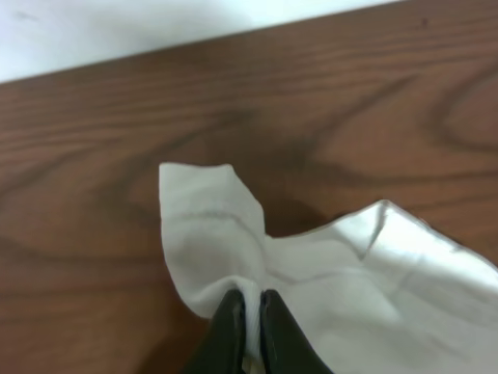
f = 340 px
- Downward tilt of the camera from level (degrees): 70
